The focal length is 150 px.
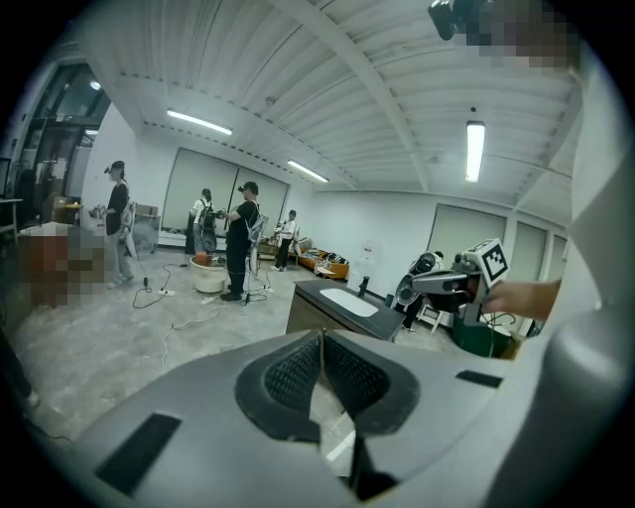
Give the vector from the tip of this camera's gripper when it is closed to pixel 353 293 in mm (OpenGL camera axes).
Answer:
(300, -318, -1225)

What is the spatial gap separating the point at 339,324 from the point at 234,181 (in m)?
4.720

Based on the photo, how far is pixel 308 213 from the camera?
5567 mm

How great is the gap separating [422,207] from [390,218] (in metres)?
0.813

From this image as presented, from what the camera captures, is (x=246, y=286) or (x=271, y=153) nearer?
(x=246, y=286)

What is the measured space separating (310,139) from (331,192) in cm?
247.0

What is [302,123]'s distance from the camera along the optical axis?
2.044 meters

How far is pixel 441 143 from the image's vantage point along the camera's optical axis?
151.5cm

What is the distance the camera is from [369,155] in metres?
2.546

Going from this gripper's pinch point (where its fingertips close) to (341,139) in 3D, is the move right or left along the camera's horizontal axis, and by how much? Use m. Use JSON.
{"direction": "right", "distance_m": 0.377}

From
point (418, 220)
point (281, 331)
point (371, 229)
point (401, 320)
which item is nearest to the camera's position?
point (401, 320)

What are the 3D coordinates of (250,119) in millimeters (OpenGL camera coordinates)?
(-1165, 2237, -1877)

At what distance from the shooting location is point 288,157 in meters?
3.554

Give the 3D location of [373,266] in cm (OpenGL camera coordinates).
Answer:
(139.3, -35.3, -378.1)

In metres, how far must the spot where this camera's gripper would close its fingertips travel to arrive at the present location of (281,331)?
1.799

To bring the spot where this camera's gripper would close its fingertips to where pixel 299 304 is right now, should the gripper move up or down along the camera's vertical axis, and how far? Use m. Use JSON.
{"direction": "down", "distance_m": 0.361}

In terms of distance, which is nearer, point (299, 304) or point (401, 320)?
point (401, 320)

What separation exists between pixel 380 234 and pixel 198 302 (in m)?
3.954

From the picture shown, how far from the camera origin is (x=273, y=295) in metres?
2.469

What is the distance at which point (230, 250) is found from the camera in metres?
1.822

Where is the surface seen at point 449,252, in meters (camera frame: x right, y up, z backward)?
(2.765, 0.009, -2.612)

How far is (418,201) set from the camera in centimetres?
309.0

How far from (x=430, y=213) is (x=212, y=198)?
220.66 inches

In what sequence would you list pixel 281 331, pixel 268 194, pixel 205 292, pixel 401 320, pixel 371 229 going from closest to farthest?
pixel 401 320 → pixel 281 331 → pixel 205 292 → pixel 371 229 → pixel 268 194

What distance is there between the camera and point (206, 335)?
1164mm

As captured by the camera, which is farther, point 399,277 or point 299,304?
point 399,277

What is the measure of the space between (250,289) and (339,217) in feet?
10.923
